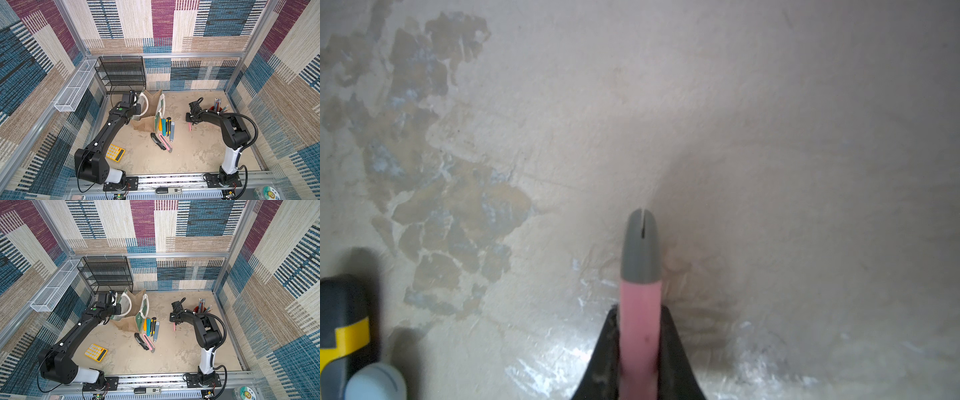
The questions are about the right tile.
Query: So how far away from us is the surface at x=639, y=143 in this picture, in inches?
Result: 4.0 inches
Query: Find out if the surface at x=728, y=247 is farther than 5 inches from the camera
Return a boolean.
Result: false
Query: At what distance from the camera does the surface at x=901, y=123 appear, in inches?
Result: 3.3 inches
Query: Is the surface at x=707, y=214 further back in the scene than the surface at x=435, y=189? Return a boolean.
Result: false
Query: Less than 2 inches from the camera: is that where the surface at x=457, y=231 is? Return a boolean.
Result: false
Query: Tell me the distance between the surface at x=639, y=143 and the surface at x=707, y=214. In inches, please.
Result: 1.6 inches
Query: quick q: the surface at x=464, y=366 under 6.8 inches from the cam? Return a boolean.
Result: true
